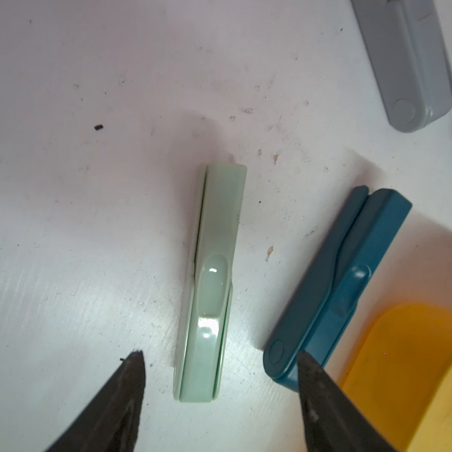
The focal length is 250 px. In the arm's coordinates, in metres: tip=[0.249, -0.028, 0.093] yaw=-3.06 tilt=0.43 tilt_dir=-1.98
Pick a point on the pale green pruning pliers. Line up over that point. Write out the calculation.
Pale green pruning pliers: pixel (212, 283)
Where the gripper would land: (196, 304)
Offset right in the picture ≈ 0.010 m
Offset up in the picture ≈ 0.011 m
Picture right, in the arm's axes = (cos(yaw), sin(yaw)) = (cos(-3.06), sin(-3.06)) = (-0.997, -0.082)
Picture up, in the arm's axes = (-sin(yaw), cos(yaw)) = (0.082, -0.997)
Move = offset right × picture right + offset up × picture up = 0.010 × (-0.997, -0.082) + 0.011 × (0.082, -0.997) = (-0.009, -0.012) m
Target = tip + move = (0.249, -0.028) + (-0.009, -0.012) = (0.240, -0.040) m
Distance to move = √((-0.009)² + (-0.012)²) = 0.015 m
Lined up to begin with (within 0.02 m)? 0.015 < 0.02, so yes
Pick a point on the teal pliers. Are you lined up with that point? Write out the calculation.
Teal pliers: pixel (336, 283)
Where the gripper would land: (196, 304)
Offset right in the picture ≈ 0.090 m
Offset up in the picture ≈ 0.009 m
Picture right, in the arm's axes = (cos(yaw), sin(yaw)) = (cos(-3.06), sin(-3.06)) = (-0.997, -0.082)
Picture up, in the arm's axes = (-sin(yaw), cos(yaw)) = (0.082, -0.997)
Move = offset right × picture right + offset up × picture up = 0.090 × (-0.997, -0.082) + 0.009 × (0.082, -0.997) = (-0.089, -0.016) m
Target = tip + move = (0.249, -0.028) + (-0.089, -0.016) = (0.160, -0.044) m
Distance to move = √((-0.089)² + (-0.016)²) = 0.090 m
Lined up (within 0.02 m)? 0.090 ≥ 0.02, so no
